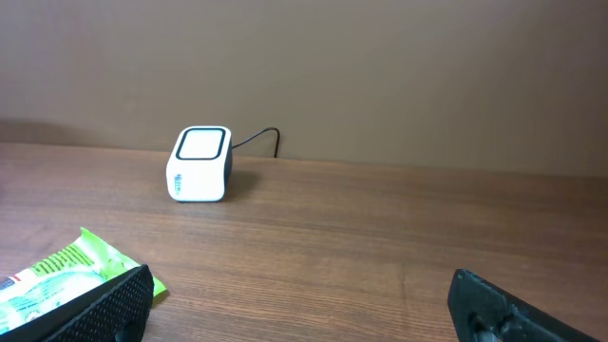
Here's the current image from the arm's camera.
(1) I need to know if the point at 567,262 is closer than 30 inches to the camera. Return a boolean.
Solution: true
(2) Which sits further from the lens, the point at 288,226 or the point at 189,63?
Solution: the point at 189,63
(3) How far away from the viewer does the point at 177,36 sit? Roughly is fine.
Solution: 22 inches
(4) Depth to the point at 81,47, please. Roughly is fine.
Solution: 24 inches
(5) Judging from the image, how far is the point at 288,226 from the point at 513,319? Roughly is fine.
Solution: 15 inches
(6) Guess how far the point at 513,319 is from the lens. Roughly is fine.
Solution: 3 inches
